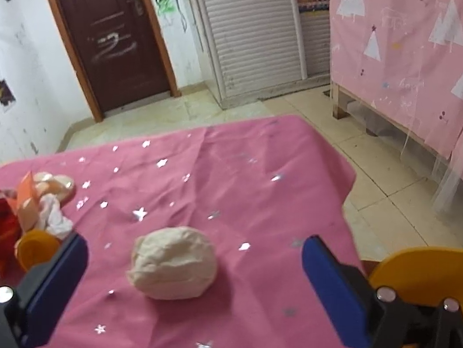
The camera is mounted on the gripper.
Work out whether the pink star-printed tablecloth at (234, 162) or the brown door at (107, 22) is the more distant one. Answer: the brown door
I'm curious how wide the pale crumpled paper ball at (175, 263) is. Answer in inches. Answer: 2.1in
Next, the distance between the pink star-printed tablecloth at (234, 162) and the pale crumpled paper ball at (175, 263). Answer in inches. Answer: 5.4in
